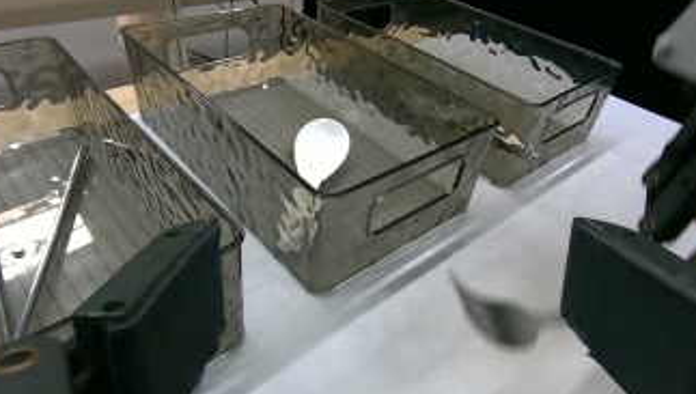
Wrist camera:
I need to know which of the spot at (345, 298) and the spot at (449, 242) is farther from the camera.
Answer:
spot at (449, 242)
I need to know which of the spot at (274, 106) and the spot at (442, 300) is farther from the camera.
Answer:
spot at (274, 106)
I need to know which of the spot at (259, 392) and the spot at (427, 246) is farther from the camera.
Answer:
spot at (427, 246)
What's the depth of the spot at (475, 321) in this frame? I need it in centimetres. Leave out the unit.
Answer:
27.1
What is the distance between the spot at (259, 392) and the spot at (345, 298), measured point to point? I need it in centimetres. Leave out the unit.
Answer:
7.5
